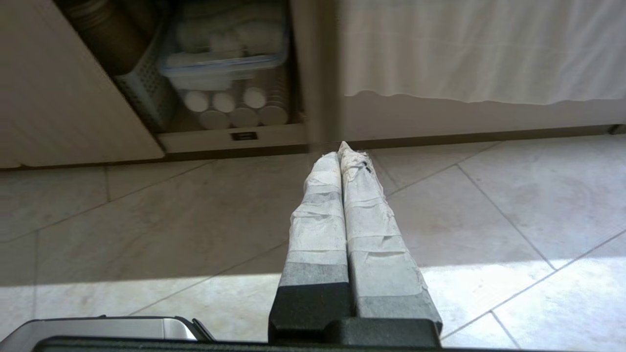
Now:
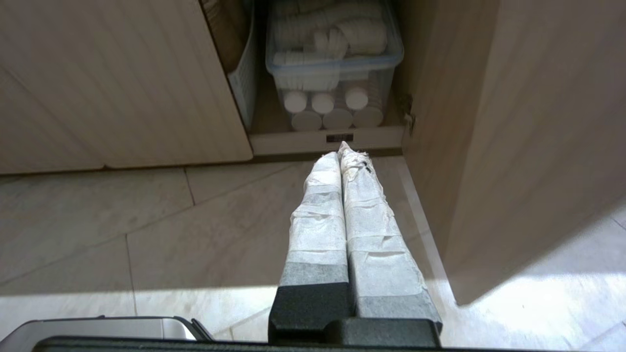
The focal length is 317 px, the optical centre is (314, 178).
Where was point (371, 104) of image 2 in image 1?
[272, 102]
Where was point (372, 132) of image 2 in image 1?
[277, 130]
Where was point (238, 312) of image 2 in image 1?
[133, 303]
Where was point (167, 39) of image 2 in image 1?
[39, 42]
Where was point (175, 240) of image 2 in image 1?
[84, 235]
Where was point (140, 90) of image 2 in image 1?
[30, 90]
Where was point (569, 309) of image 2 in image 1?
[444, 298]
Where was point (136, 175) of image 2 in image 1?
[58, 174]
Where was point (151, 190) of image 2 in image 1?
[70, 188]
